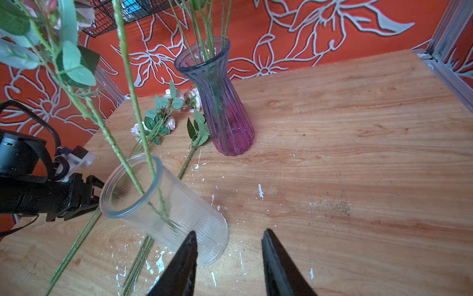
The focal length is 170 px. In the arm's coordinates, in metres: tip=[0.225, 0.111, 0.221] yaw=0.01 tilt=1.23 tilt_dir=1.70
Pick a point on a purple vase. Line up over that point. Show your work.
Purple vase: at (230, 127)
Where the gripper would land: (275, 278)
Offset right in the image ≈ -0.038 m
Offset up in the image ≈ 0.232 m
Image right, in the arm's axes = (cos(yaw), sin(yaw)) = (cos(0.01), sin(0.01)) = (1.000, 0.010)
Image up, in the arm's axes = (-sin(yaw), cos(yaw)) = (-0.010, 1.000)
Move = offset right × image right + offset up × image up = -0.038 × (1.000, 0.010) + 0.232 × (-0.010, 1.000) = (-0.040, 0.232) m
New position = tip + move = (0.225, 0.111) + (-0.040, 0.232) = (0.185, 0.343) m
Length of the move = √((-0.040)² + 0.232²) = 0.235 m
Lined up before moving (within 0.02 m)? 0.235 ≥ 0.02, so no
